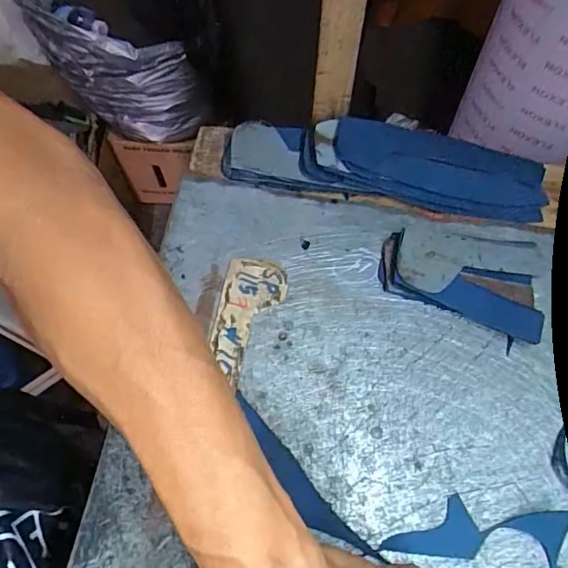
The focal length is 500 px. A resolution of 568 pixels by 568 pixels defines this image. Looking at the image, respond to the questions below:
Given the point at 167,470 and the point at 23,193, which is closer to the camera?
the point at 23,193

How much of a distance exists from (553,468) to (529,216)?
240 mm

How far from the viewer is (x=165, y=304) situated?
0.233m

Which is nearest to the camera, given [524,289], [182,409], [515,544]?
[182,409]

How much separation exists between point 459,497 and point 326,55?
39.4 cm

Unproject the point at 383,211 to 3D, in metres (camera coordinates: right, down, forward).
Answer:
(0.099, -0.073, 0.496)

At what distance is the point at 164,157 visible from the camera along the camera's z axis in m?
1.383

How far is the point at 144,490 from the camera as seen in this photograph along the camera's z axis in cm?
37.7

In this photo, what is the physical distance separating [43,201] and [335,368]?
287 millimetres

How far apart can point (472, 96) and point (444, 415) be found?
622 millimetres

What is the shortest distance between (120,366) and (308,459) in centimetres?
22.5

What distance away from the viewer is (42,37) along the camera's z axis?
1.112m

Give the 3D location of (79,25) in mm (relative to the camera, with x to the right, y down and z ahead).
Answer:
(-432, -546, 1052)

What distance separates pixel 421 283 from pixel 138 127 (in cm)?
108.5

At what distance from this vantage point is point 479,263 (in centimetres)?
46.2

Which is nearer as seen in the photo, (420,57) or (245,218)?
(245,218)

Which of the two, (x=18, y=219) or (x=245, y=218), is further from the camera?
(x=245, y=218)

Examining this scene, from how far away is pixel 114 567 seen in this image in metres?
0.353

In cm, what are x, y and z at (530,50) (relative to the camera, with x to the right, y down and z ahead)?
(34.2, -32.4, 68.9)

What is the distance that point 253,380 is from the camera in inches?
16.57

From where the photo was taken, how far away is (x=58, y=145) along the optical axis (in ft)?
0.721

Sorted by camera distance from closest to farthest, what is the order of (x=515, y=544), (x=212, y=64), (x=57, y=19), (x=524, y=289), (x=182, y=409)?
(x=182, y=409), (x=515, y=544), (x=524, y=289), (x=57, y=19), (x=212, y=64)

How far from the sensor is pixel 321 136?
49.6cm
